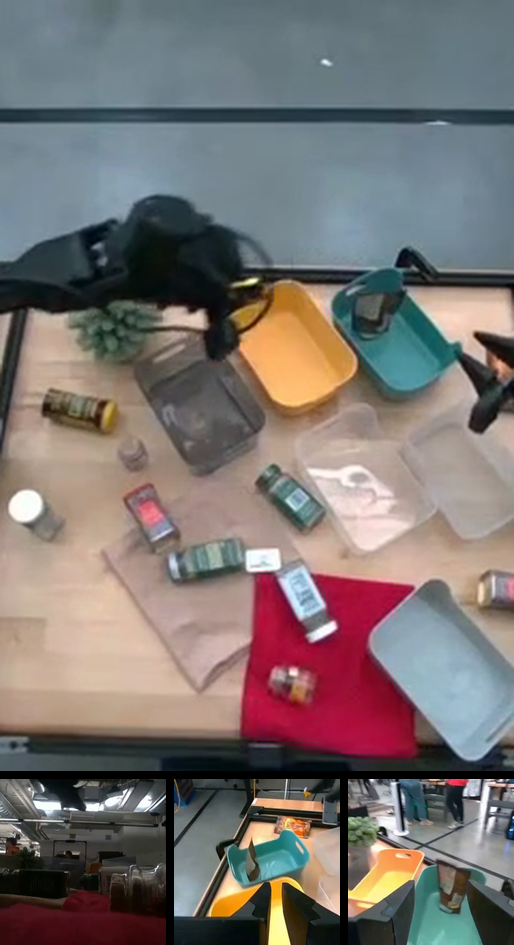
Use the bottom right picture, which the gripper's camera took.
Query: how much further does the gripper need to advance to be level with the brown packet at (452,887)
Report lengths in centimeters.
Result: ~18.2 cm
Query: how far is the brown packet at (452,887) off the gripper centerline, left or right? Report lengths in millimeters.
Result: Right: 42 mm
